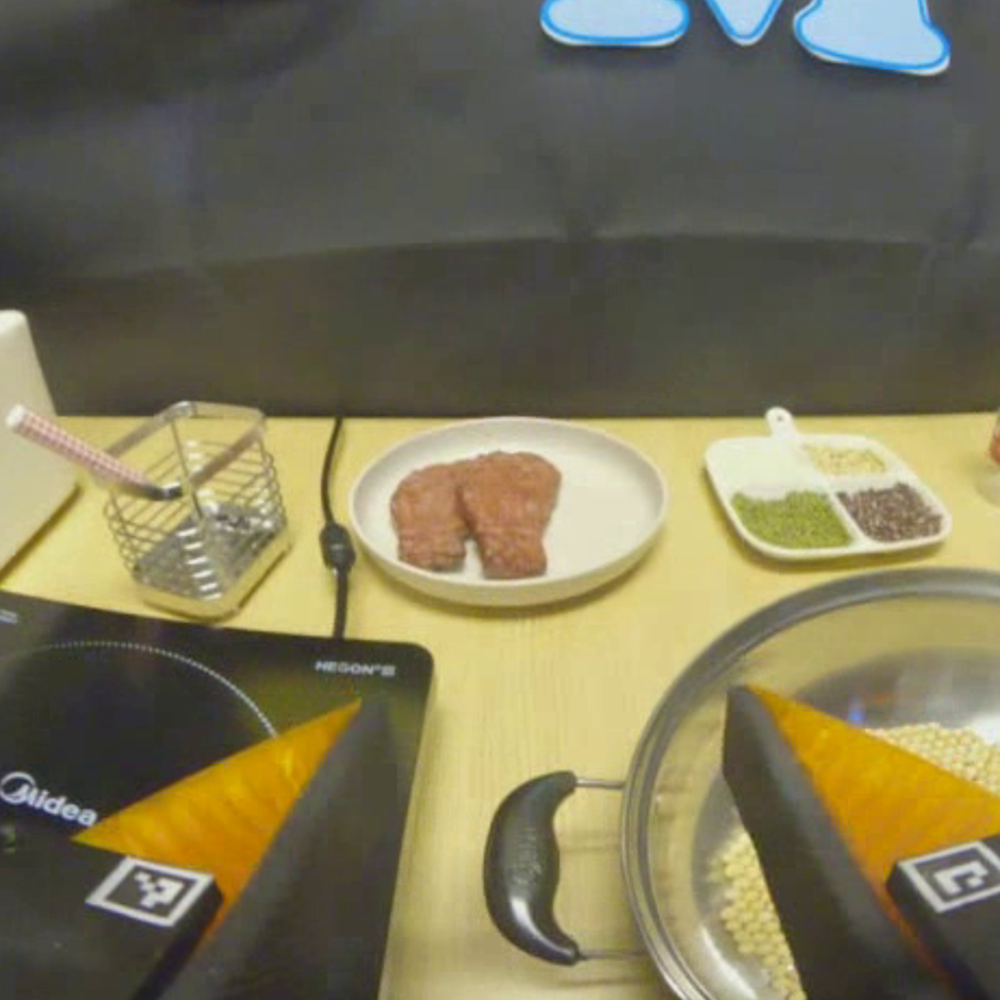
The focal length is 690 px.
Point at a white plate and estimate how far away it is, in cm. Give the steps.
Pixel: (617, 500)
Edge pixels: (348, 511), (664, 511)
Apparent span = 664 - 348 = 316 px
Real span: about 21.8 cm
Depth = focal length * real span / apparent span = 690 * 21.8 / 316 = 47.6 cm
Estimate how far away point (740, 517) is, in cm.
45.4
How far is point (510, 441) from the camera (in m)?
0.557
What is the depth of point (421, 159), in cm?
53.3
